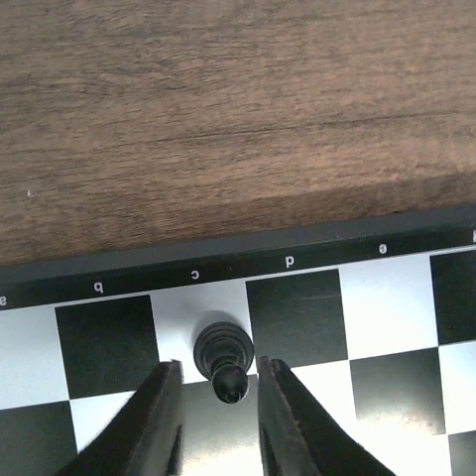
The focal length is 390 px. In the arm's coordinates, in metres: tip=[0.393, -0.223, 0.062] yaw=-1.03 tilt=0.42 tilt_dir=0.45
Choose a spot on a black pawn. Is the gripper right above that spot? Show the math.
Black pawn: pixel (222, 349)
Spot straight below the gripper: (221, 378)
Offset right in the image ≈ 0.002 m
Offset up in the image ≈ 0.003 m
Image right, in the arm's axes = (cos(yaw), sin(yaw)) = (cos(-1.03), sin(-1.03)) = (0.515, -0.857)
Image up, in the arm's axes = (-sin(yaw), cos(yaw)) = (0.857, 0.515)
Move = offset right * image right + offset up * image up = 0.002 * (0.515, -0.857) + 0.003 * (0.857, 0.515) = (0.004, 0.000) m
Goal = tip + move = (0.393, -0.223) + (0.004, 0.000) = (0.397, -0.223) m
Distance to move = sqrt(0.004^2 + 0.000^2) = 0.004 m
Lined up (within 0.02 m)? 0.004 < 0.02, so yes
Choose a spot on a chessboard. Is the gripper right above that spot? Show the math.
Chessboard: pixel (399, 316)
Spot straight below the gripper: (221, 378)
Offset right in the image ≈ 0.062 m
Offset up in the image ≈ 0.008 m
Image right, in the arm's axes = (cos(yaw), sin(yaw)) = (cos(-1.03), sin(-1.03)) = (0.515, -0.857)
Image up, in the arm's axes = (-sin(yaw), cos(yaw)) = (0.857, 0.515)
Move = offset right * image right + offset up * image up = 0.062 * (0.515, -0.857) + 0.008 * (0.857, 0.515) = (0.039, -0.049) m
Goal = tip + move = (0.393, -0.223) + (0.039, -0.049) = (0.432, -0.272) m
Distance to move = sqrt(0.039^2 + (-0.049)^2) = 0.063 m
Lined up (within 0.02 m)? 0.063 >= 0.02, so no
